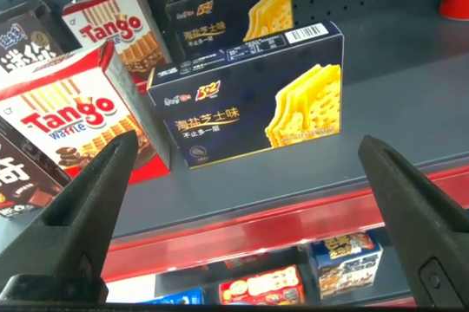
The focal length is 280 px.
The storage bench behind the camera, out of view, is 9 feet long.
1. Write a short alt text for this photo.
Gripper facing boxed snacks on store shelves
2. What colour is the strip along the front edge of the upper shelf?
The strip along the shelf's front edge is red.
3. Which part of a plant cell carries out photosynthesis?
Photosynthesis takes place in the chloroplasts.
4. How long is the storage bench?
The storage bench is 9 feet long.
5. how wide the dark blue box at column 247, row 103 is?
approximately 10.5 centimetres
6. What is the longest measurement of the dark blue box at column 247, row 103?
approximately 16.0 centimetres
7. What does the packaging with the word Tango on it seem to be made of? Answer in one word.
Cardboard
